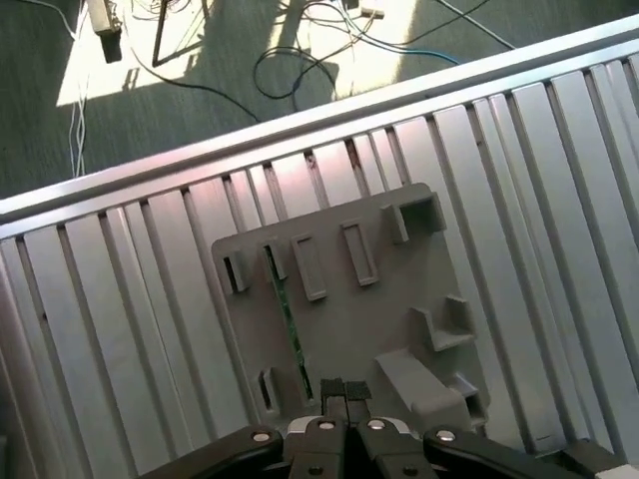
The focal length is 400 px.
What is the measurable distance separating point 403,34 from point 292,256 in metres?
1.138

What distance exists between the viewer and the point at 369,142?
1.209 feet

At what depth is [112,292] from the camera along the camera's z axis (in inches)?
14.22

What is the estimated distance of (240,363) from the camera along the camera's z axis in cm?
36.1

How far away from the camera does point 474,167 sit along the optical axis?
369mm

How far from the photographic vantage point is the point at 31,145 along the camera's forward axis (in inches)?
47.21

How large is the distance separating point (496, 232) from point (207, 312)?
278mm

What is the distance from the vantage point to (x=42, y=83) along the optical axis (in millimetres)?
1199

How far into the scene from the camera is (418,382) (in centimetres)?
26.0

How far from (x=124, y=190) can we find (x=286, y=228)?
154 millimetres

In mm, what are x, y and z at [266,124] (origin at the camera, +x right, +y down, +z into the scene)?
(-48, -112, 366)

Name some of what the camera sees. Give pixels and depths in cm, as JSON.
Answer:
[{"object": "grey tray", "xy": [378, 299], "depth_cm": 35.7}]

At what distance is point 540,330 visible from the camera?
36.7 cm

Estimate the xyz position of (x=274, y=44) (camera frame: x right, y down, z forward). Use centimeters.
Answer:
(-13.4, -61.8, 120.8)

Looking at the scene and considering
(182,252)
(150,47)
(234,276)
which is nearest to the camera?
(234,276)

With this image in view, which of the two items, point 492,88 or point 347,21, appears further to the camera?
point 347,21

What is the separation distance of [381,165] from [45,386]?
1.215 feet

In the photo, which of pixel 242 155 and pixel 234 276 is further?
pixel 242 155
